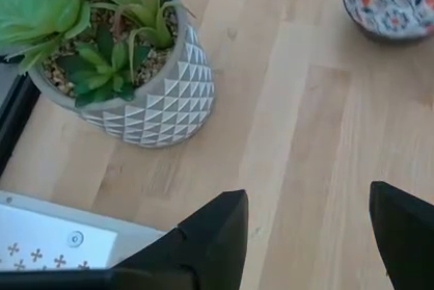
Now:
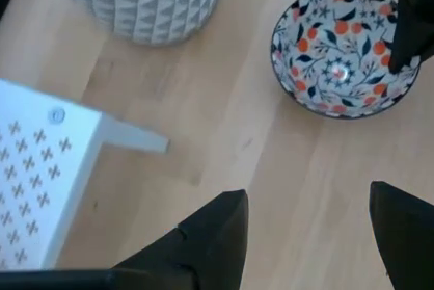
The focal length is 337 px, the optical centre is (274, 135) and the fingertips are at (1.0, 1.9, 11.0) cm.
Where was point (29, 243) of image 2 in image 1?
out of view
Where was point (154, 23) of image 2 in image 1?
[159, 131]
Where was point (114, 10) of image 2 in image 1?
[123, 127]
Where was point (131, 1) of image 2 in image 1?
[138, 119]
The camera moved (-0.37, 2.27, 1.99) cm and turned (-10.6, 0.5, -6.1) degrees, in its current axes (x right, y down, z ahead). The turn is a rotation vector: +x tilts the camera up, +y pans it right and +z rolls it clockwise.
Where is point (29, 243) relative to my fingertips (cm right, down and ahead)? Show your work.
Same point in image 1: out of view, so can't triangulate
Depth ≈ 17.9 cm
Right of the camera ≈ -13.2 cm
Down from the camera ≈ 5.8 cm
From the fingertips = (right, down, depth) - fingertips = (-13.2, 5.8, 17.9) - (1.0, 1.9, 11.0) = (-14.2, 3.9, 6.9) cm
Between the fingers? no
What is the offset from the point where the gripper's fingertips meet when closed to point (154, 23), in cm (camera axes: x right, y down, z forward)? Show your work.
Same point in image 1: (159, 131)
Lens distortion: small
With the camera's turn undone = (159, 131) rotated by (10.6, -0.5, 6.1) degrees = (157, 55)
Shift in y = 55 - 23 = 32 px
Pixels from centre = 55 - 135 = -80 px
Depth = (focal length * move down - pixels from centre * move ahead) / shift = (337 * 2.27 - (-80) * 1.99) / 32 = (764.99 - (-159.2)) / 32 = 924.19 / 32 = 28.9 cm
Right of the camera = (x - centre x) * depth / focal length = (154 - 274) * 28.9 / 337 = -10.3 cm
Down from the camera = (y - centre y) * depth / focal length = (23 - 135) * 28.9 / 337 = -9.6 cm
From the fingertips = (right, down, depth) - fingertips = (-10.3, -9.6, 28.9) - (1.0, 1.9, 11.0) = (-11.3, -11.5, 17.9) cm
Between the fingers? no
